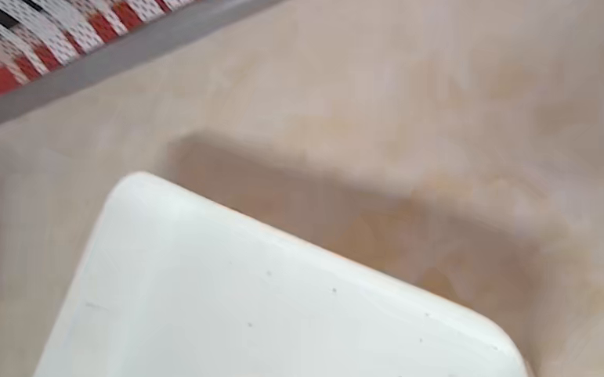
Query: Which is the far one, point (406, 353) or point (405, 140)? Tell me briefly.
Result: Point (405, 140), I'd say.
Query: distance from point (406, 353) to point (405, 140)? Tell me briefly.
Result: Straight line: 105 mm.
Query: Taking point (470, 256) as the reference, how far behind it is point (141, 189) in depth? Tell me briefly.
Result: It's 106 mm deeper.
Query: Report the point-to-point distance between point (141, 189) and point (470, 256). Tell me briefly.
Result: roughly 205 mm
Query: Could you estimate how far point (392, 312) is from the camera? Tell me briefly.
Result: Roughly 253 mm.
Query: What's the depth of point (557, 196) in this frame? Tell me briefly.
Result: It's 221 mm away.
